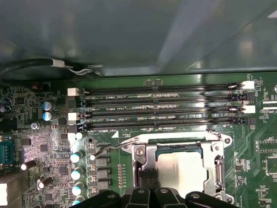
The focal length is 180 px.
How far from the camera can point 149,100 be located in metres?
0.17

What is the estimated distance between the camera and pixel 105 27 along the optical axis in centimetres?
7.6

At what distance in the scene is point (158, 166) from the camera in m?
0.16

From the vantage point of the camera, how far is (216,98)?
16.7 centimetres

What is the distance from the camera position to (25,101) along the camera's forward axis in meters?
0.16

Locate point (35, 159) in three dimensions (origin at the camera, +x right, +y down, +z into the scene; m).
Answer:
(-0.094, 0.050, 0.163)

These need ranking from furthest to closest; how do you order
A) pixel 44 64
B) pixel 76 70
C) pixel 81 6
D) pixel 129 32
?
pixel 76 70 > pixel 44 64 > pixel 129 32 > pixel 81 6

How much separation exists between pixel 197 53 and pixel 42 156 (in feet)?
0.51

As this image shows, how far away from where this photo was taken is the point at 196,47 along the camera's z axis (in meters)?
0.10

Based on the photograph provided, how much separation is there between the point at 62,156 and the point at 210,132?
0.14 m

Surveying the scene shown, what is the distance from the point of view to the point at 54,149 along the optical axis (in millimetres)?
164

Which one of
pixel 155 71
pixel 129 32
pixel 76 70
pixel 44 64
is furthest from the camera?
pixel 155 71

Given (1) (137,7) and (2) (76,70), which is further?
(2) (76,70)

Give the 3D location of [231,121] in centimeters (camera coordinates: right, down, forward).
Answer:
(8.5, 1.6, 16.6)

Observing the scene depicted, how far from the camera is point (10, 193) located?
139 mm

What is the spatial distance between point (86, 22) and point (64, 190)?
152 mm

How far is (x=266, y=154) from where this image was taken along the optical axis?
0.17 metres

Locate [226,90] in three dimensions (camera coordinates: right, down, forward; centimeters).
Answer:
(8.1, -1.2, 16.6)

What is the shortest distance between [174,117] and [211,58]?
0.209 feet

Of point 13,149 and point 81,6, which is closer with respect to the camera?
point 81,6

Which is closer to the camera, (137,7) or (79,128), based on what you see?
(137,7)

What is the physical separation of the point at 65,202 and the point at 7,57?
0.432 feet

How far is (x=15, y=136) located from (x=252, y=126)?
21.9 centimetres
